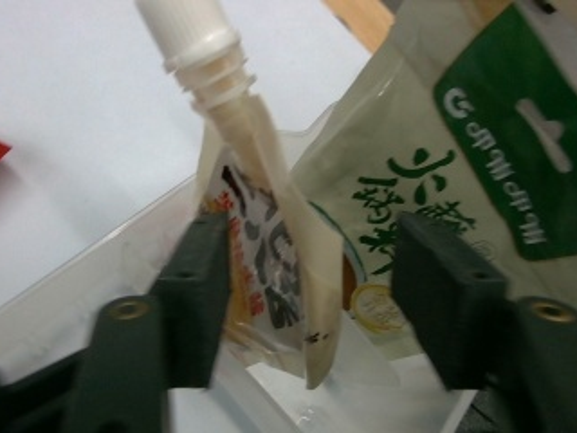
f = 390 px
The camera depth at the green-labelled bag at (476, 181) is 14.6 centimetres.
Comparing the spot at (150, 159) and the spot at (109, 257), the more distant object is the spot at (150, 159).
In this image, the depth of the spot at (464, 349) is roughly 7.5 centimetres.
